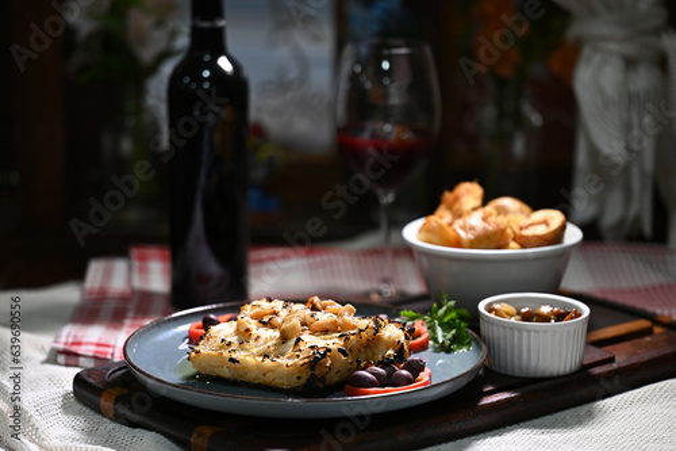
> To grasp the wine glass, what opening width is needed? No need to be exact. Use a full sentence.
For the wine glass, the width is 94 millimetres.
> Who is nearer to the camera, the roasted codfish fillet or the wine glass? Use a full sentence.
The nearer to the camera, of the roasted codfish fillet and the wine glass, is the roasted codfish fillet.
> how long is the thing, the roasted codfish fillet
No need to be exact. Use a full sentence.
Based on the photo, the length of the roasted codfish fillet is estimated at 159 millimetres.
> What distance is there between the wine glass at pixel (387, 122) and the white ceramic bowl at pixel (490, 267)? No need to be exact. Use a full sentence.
The segment joining the wine glass at pixel (387, 122) and the white ceramic bowl at pixel (490, 267) has a length of 203 millimetres.
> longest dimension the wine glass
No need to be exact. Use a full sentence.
Measured along its longest side, the wine glass is about 238 millimetres.
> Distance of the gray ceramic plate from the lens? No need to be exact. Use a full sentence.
From the lens, the gray ceramic plate is about 1066 millimetres away.
